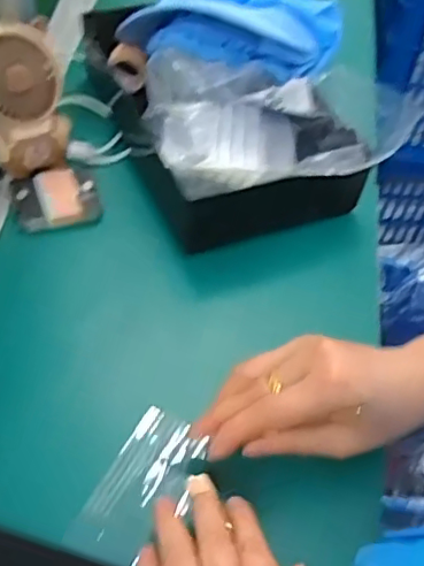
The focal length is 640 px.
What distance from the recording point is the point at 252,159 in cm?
55.0

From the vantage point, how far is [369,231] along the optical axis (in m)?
0.566

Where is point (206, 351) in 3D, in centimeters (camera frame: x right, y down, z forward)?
(-0.5, 6.1, 55.0)

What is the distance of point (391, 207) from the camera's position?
125.2 cm

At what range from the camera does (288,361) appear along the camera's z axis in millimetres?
369

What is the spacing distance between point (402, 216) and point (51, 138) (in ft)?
2.855

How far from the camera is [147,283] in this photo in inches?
21.33

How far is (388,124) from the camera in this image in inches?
44.76

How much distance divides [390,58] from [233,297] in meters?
0.671

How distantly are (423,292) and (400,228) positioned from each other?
0.595 m

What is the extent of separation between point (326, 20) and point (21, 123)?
264mm

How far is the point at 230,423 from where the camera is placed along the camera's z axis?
1.194ft

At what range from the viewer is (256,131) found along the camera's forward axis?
0.564m

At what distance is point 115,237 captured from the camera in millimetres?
532

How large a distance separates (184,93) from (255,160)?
8.4 cm

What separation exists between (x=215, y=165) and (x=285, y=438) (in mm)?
254

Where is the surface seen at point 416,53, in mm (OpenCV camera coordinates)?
(304, -330, 1053)

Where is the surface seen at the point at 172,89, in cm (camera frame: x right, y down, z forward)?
(-3.3, -15.4, 57.1)
